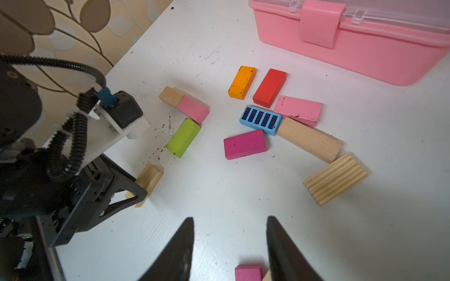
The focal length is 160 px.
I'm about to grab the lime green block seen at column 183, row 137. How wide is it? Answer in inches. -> roughly 1.3 inches
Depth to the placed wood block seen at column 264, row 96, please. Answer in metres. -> roughly 0.253 metres
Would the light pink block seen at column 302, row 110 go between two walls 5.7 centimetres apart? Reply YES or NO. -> YES
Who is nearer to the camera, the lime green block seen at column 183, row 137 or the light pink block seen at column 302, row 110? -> the light pink block
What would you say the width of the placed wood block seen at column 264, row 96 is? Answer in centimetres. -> roughly 3.2 centimetres
